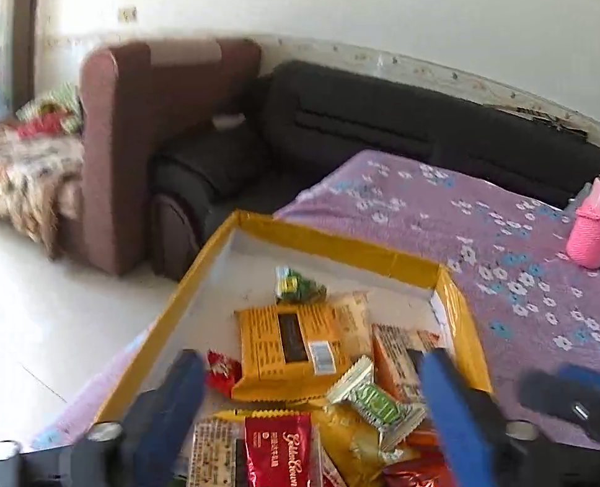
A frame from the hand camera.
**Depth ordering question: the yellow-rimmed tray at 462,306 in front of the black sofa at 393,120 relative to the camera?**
Yep.

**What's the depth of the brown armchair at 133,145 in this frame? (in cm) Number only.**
121.4

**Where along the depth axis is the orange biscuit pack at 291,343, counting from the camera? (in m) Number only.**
0.247

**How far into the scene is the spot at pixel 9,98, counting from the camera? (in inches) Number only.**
85.7

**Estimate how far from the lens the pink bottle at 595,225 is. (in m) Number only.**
0.474

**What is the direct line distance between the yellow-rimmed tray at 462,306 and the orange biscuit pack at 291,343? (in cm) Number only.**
16.0

